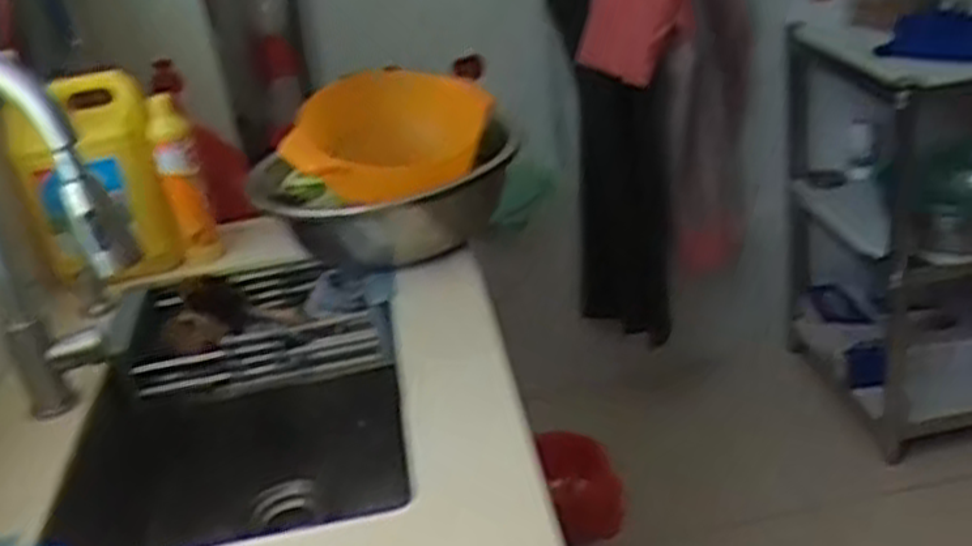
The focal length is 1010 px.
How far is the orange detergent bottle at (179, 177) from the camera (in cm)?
130.3
